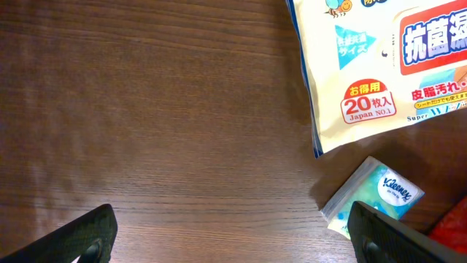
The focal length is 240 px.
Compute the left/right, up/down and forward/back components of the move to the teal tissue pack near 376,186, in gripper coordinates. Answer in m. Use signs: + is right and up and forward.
[+0.124, -0.060, +0.092]
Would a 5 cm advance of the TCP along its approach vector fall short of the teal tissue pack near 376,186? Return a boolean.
true
